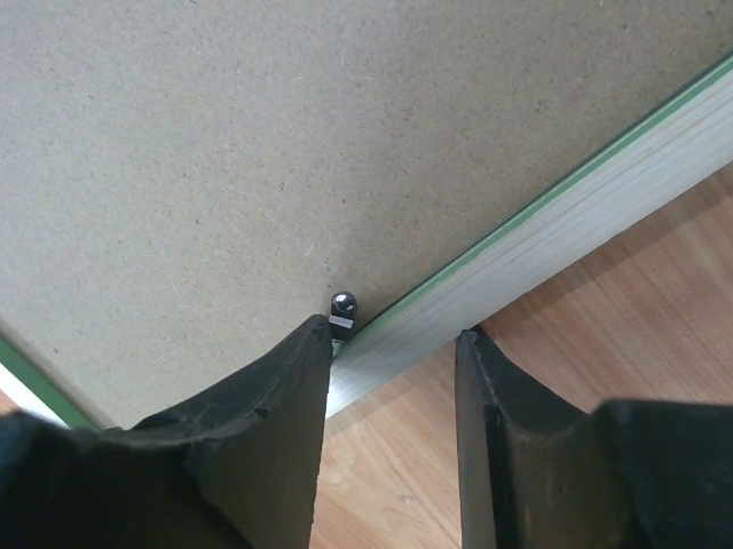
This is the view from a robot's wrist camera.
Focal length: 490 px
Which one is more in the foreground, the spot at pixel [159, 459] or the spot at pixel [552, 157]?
spot at pixel [159, 459]
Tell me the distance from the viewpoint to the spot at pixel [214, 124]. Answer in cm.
13.9
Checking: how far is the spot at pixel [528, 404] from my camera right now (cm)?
8.1
